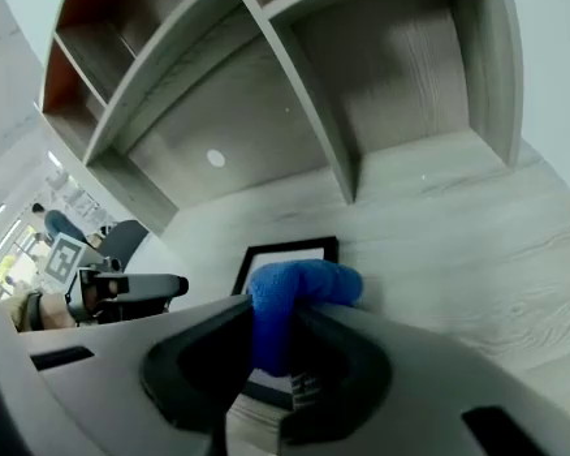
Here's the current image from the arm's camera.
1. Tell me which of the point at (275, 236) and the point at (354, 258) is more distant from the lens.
The point at (275, 236).
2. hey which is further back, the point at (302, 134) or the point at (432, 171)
The point at (302, 134).
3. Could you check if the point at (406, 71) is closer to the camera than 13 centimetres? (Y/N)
N.
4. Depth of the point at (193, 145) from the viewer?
44 centimetres.
